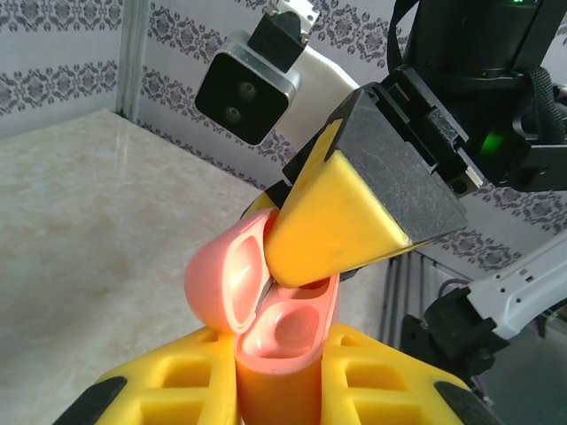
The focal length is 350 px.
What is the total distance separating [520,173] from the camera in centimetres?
21.1

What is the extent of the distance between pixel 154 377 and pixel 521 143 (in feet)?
0.722

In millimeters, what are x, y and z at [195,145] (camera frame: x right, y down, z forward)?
(-199, -169, 844)

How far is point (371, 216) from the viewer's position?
0.318 feet

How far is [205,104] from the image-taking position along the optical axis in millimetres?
175

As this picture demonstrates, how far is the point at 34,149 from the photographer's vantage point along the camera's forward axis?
1.973ft

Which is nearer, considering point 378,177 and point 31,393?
point 378,177

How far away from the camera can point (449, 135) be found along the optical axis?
13.7 cm

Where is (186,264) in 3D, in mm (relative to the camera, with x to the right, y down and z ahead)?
(-136, 73, 519)

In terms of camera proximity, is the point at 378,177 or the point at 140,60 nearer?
the point at 378,177

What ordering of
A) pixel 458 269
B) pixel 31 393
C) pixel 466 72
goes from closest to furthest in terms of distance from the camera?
pixel 466 72 < pixel 31 393 < pixel 458 269

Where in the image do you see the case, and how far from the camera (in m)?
(275, 390), 0.073 m

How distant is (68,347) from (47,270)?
115mm

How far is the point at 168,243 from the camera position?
1.763ft

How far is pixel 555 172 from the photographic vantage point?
0.208 m

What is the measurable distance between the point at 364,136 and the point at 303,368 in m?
0.070

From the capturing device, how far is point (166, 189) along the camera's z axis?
25.25 inches

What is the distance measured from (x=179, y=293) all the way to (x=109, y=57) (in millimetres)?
568
